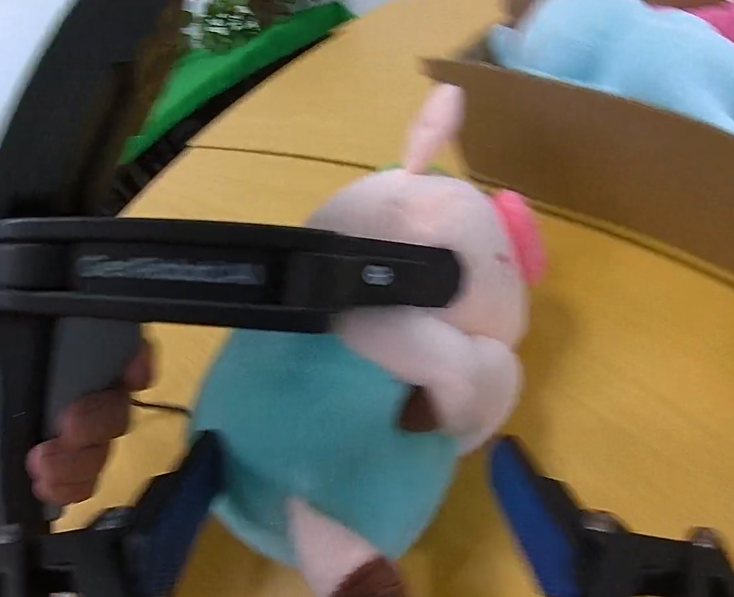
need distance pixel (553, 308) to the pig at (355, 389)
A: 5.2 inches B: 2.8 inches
A

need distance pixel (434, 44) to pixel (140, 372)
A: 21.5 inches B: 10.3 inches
A

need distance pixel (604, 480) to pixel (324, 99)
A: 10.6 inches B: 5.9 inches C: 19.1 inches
C

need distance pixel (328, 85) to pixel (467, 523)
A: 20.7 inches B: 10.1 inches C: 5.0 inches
A

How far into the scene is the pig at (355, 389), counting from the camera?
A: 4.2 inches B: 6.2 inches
A

